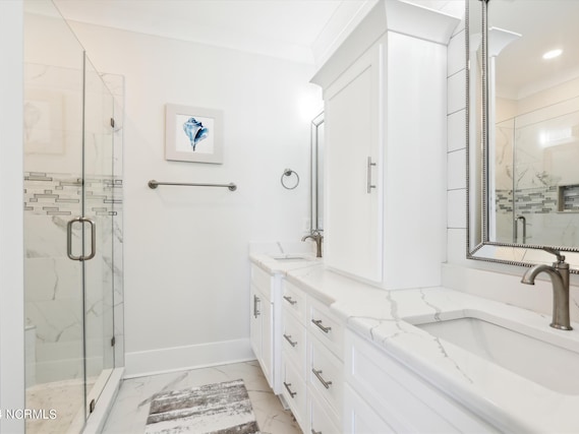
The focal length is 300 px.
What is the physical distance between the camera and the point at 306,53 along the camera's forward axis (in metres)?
2.50

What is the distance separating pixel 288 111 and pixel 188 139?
85 centimetres

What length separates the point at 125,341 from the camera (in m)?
2.12

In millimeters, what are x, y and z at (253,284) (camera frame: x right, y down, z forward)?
(-268, 504, 2249)

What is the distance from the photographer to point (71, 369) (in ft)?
5.18

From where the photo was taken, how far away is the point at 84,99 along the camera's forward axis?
67.4 inches

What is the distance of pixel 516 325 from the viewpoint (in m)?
0.85

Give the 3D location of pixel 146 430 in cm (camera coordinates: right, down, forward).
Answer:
(-76, 113, 158)

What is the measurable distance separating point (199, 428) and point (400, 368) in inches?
54.7

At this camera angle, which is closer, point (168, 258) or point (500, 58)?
point (500, 58)

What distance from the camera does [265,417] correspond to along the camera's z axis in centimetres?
168

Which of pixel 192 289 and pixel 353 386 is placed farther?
pixel 192 289

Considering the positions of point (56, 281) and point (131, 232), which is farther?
point (131, 232)

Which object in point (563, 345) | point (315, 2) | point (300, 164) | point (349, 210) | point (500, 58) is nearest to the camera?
point (563, 345)

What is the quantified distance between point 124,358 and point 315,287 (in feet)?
5.50

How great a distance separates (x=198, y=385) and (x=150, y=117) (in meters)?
1.90

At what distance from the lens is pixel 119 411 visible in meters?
1.75

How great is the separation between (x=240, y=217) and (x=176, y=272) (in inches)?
24.9

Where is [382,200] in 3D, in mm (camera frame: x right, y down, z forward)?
(383, -67, 1237)

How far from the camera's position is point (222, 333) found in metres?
2.32

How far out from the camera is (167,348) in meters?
2.19

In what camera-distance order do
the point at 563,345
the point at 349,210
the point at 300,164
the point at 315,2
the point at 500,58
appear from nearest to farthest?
the point at 563,345
the point at 500,58
the point at 349,210
the point at 315,2
the point at 300,164

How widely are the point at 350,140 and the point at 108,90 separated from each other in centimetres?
172
